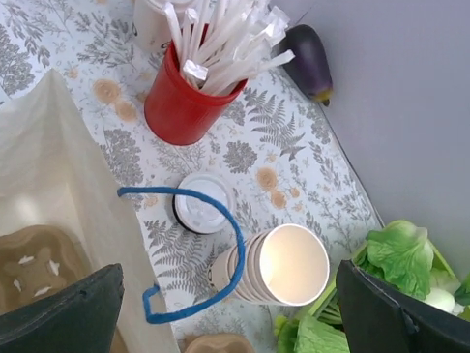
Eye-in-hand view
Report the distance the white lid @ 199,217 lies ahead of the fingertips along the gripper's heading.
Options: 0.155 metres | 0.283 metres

0.283 metres

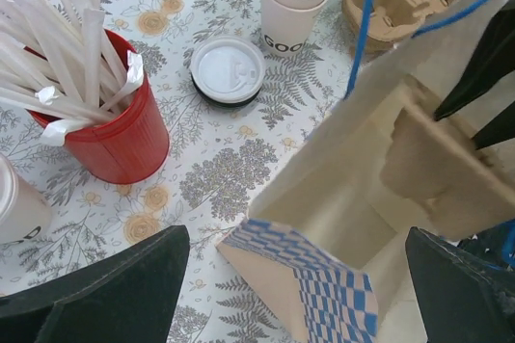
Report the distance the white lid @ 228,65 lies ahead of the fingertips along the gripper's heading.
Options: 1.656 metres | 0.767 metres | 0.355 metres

0.355 metres

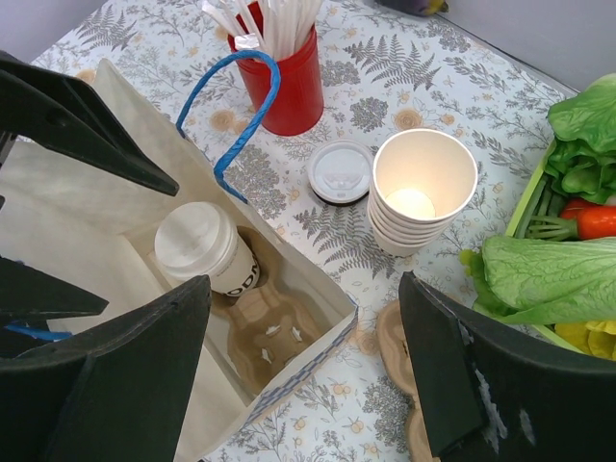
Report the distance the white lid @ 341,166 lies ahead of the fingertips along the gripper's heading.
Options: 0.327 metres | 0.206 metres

0.327 metres

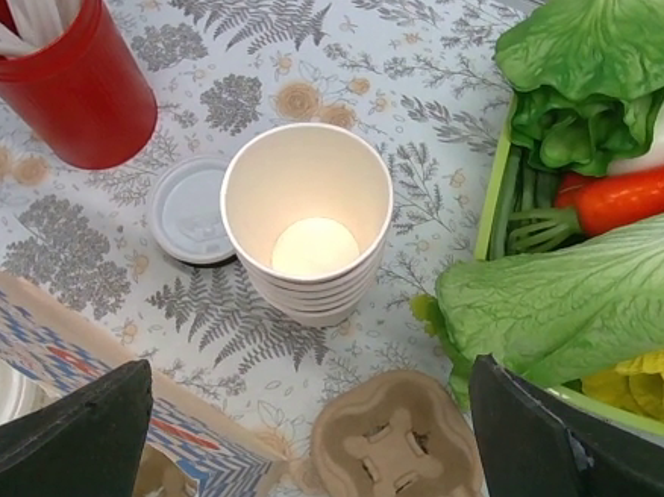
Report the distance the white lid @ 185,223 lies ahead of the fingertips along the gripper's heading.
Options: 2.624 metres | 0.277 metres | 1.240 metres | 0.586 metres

0.277 metres

